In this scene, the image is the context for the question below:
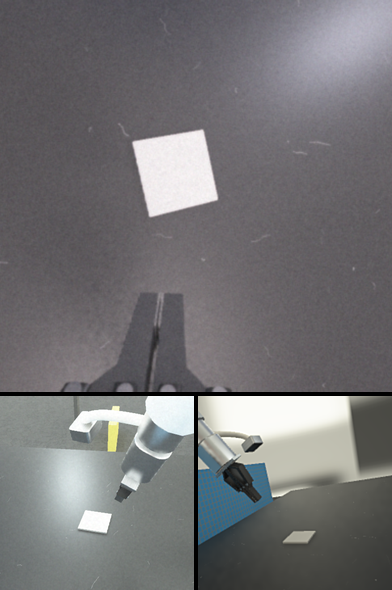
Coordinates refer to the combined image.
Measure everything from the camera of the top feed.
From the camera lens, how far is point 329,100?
316 millimetres

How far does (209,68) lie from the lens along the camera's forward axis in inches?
10.47

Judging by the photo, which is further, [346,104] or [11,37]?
[346,104]

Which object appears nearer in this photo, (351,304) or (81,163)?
(81,163)

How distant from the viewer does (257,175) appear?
28.4cm

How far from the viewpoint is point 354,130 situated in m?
0.329

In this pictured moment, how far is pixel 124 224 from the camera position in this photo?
0.238 m

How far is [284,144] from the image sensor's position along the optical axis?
0.295 metres

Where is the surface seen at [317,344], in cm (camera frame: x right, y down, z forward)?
(13.3, 16.2, 31.0)

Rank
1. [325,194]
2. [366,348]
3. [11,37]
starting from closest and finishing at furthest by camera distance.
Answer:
[11,37] → [325,194] → [366,348]

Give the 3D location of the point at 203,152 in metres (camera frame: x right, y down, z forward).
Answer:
(0.007, -0.041, 0.259)

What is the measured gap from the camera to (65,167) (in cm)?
22.2

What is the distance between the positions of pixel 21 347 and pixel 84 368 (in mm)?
52

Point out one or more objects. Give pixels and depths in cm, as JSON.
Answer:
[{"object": "tile", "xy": [175, 171], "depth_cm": 25.0}]

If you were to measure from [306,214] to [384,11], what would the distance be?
26.9 cm

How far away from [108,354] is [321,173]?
0.905 feet

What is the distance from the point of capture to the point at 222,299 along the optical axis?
0.270 metres

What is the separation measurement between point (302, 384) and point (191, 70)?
0.343 m
